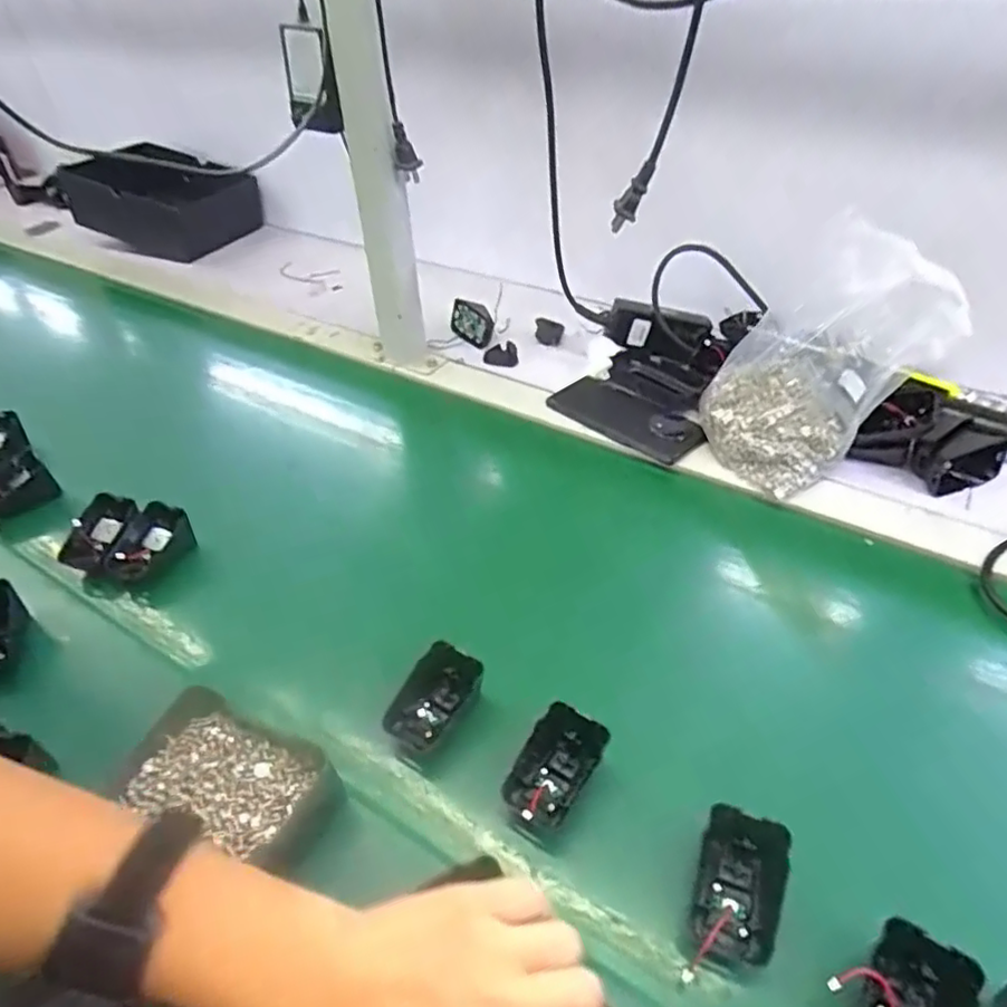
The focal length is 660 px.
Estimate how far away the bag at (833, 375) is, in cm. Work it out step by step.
Endpoints: (919, 250), (739, 478)
Real size ≈ 25.7 cm
Size in the image = √((919 - 739)² + (478 - 250)²) = 290 px
Distance = focal length · real size / size in the image = 660 · 25.7 / 290 = 58.5 cm
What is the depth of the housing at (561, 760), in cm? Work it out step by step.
Endpoints: (584, 715), (520, 826)
Real size ≈ 8.0 cm
Size in the image = √((584 - 520)² + (826 - 715)²) = 128 px
Distance = focal length · real size / size in the image = 660 · 8.0 / 128 = 41.2 cm
